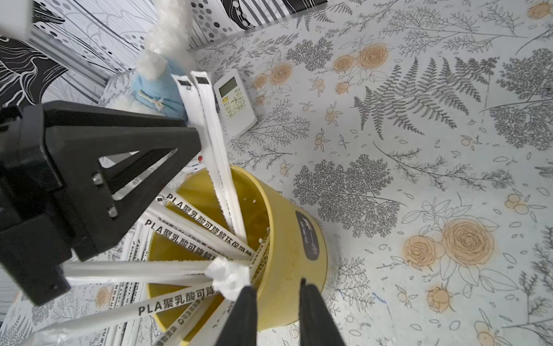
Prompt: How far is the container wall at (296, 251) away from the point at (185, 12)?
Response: A straight line from the container wall at (296, 251) to the point at (185, 12) would be 44.6 cm long.

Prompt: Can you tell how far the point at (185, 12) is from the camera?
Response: In this image, the depth of the point at (185, 12) is roughly 45.7 cm.

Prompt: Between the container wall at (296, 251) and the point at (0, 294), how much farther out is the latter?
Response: In this image, the point at (0, 294) is behind the container wall at (296, 251) by roughly 44.5 cm.

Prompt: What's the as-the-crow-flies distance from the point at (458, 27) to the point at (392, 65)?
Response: The point at (392, 65) lies at a distance from the point at (458, 27) of about 8.2 cm.

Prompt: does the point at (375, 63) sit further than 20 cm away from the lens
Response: yes

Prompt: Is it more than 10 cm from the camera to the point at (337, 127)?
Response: yes

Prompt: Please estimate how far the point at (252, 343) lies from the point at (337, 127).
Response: The distance separating the point at (252, 343) and the point at (337, 127) is roughly 30.1 cm.

